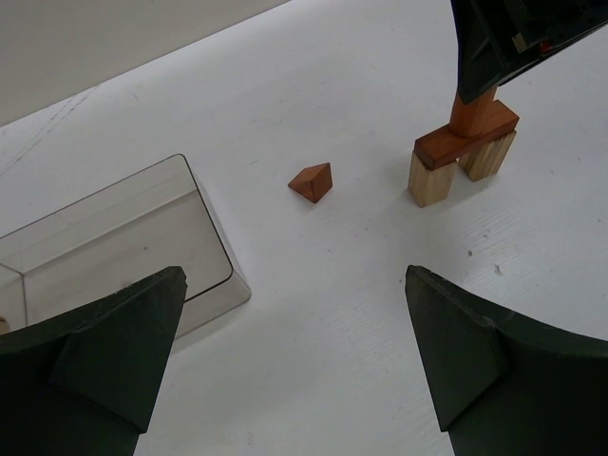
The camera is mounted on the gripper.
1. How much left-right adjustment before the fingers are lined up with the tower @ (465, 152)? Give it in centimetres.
right 14.5
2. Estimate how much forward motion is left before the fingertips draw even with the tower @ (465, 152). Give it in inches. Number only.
7.0
